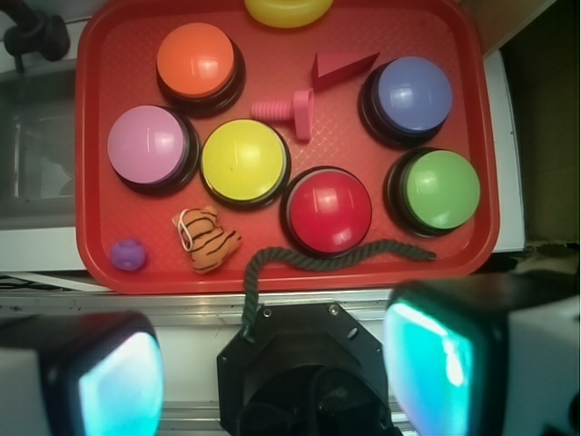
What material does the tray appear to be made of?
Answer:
Red plastic.
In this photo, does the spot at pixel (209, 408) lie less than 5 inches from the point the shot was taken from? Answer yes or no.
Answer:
No
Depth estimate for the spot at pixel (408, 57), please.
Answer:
About 10.4 inches
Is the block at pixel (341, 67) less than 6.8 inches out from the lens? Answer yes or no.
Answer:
No
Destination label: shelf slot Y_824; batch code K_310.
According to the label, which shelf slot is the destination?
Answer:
Y_824
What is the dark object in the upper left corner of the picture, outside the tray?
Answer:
It is a dark faucet.
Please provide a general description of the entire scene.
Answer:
A red tray holds six round buttons with orange, pink, yellow, red, blue and green tops. Among them are several small items, including a pink bolt-shaped toy, a red wedge, an orange striped toy and a dark cord that hangs over the tray's edge. Part of a sink is visible to the left, and two glowing gripper fingers appear at the bottom.
